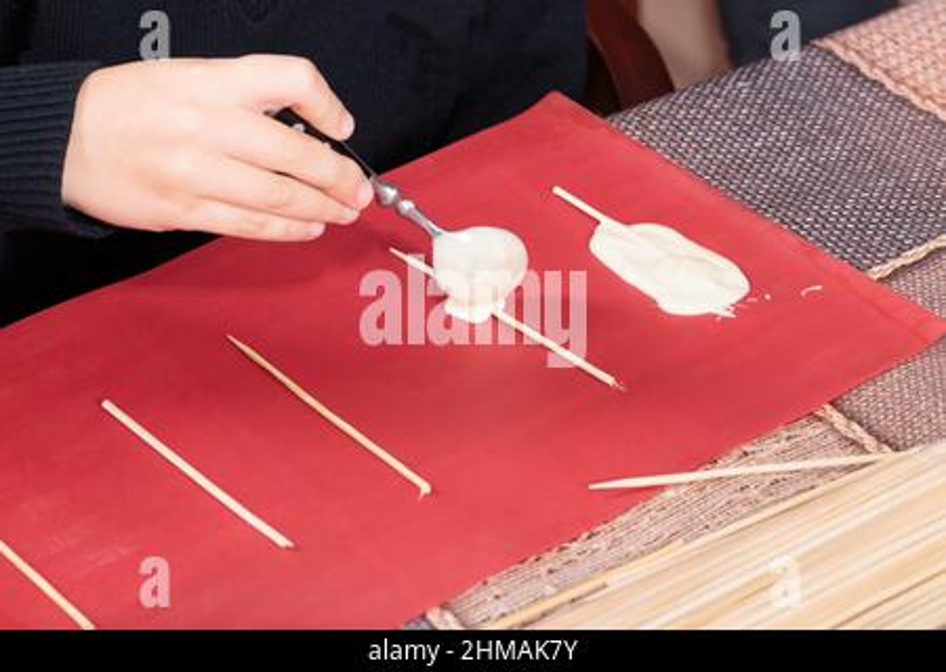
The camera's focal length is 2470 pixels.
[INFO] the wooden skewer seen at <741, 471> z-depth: 29.6 in
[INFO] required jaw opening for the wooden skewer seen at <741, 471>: 0.1 in
